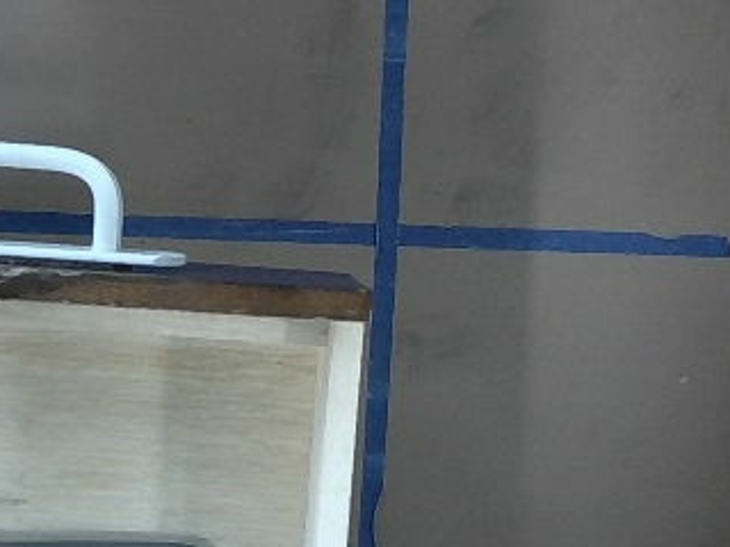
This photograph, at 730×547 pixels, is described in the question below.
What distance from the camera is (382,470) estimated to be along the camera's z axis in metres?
0.492

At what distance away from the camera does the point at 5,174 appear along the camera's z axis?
1.487 feet

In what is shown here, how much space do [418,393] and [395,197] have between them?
0.090m

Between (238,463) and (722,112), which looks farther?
(722,112)

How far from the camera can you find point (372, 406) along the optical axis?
48.7 centimetres

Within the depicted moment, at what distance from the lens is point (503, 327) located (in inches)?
19.05

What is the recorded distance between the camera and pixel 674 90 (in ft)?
1.543

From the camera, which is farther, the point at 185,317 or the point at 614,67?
the point at 614,67

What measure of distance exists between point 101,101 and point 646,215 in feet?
0.810

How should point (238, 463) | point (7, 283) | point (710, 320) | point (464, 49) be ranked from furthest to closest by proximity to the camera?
point (710, 320) > point (464, 49) > point (238, 463) > point (7, 283)

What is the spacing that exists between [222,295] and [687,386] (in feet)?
0.921

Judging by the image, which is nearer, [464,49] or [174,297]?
[174,297]

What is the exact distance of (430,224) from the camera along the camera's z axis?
472 mm

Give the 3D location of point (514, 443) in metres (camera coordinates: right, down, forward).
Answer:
(0.068, 0.077, 0.494)

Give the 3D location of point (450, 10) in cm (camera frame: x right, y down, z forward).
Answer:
(3.7, -11.4, 45.6)

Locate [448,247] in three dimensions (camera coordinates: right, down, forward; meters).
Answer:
(0.037, -0.012, 0.475)

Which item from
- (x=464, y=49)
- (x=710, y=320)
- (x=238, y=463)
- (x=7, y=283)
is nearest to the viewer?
(x=7, y=283)

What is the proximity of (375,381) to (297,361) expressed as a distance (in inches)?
4.99

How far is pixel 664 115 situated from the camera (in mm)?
472

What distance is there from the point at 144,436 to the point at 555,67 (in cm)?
24.0

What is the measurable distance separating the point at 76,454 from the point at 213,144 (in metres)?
0.158

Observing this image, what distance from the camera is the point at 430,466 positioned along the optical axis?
0.493 metres

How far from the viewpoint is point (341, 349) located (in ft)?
1.017
